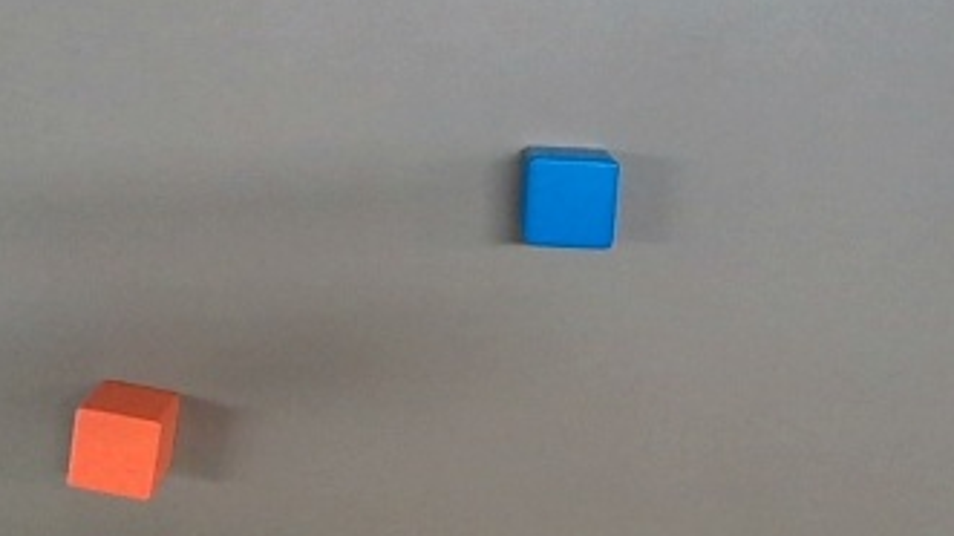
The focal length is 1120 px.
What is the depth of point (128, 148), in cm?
65.7
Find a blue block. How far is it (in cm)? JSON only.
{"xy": [569, 182], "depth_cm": 60.9}
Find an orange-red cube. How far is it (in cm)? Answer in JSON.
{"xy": [125, 422], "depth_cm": 64.1}
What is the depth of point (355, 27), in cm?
64.2
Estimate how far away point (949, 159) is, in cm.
65.2
